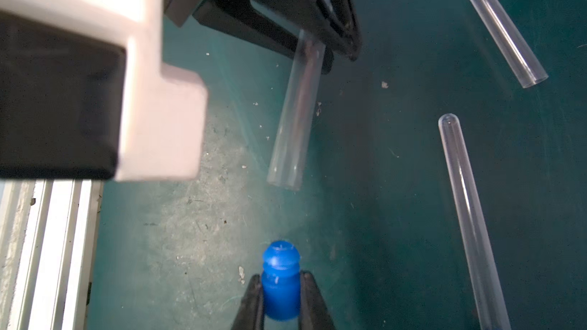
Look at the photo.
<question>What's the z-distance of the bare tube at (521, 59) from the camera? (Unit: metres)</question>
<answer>0.207 m.</answer>
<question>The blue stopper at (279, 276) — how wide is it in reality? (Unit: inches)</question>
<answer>0.5 in.</answer>
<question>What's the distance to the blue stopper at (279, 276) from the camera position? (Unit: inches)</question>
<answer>3.4 in.</answer>
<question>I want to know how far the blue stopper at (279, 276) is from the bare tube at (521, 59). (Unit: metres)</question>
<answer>0.268 m.</answer>
